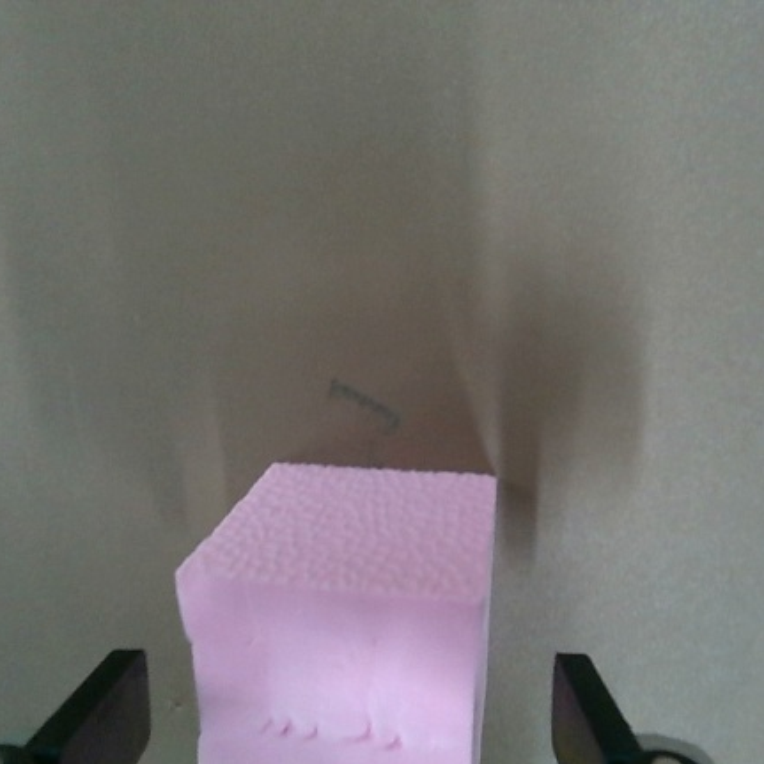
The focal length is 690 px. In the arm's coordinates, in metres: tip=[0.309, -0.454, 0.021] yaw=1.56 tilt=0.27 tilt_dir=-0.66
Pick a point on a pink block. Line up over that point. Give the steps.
Pink block: at (335, 598)
Spot straight below the gripper: (350, 692)
Error right in the image ≈ 0.005 m, ignoring height (the point only appears left of the landing spot because of the viewpoint)
Error up in the image ≈ 0.042 m
Image right, in the arm's axes = (cos(yaw), sin(yaw)) = (cos(1.56), sin(1.56)) = (0.011, 1.000)
Image up, in the arm's axes = (-sin(yaw), cos(yaw)) = (-1.000, 0.011)
Move = error right · image right + error up · image up = 0.005 · (0.011, 1.000) + 0.042 · (-1.000, 0.011) = (-0.042, 0.005) m
Goal = tip + move = (0.309, -0.454) + (-0.042, 0.005) = (0.267, -0.449) m
Length of the move = √((-0.042)² + 0.005²) = 0.042 m
Lined up to begin with (within 0.02 m)? 0.042 ≥ 0.02, so no
